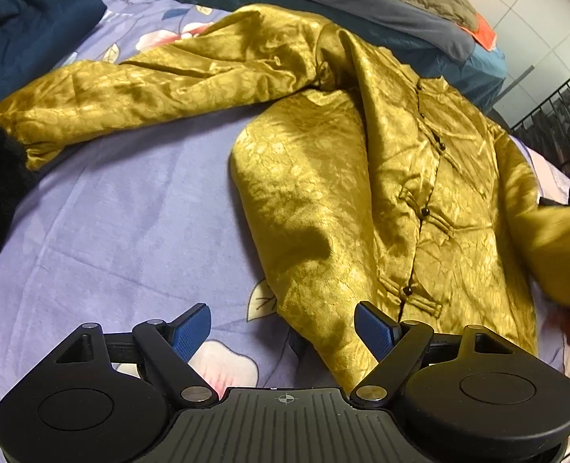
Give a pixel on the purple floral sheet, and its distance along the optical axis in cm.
(x=120, y=223), 22cm
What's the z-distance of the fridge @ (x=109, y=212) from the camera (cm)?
There isn't a fridge in this view.
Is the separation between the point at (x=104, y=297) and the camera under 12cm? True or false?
False
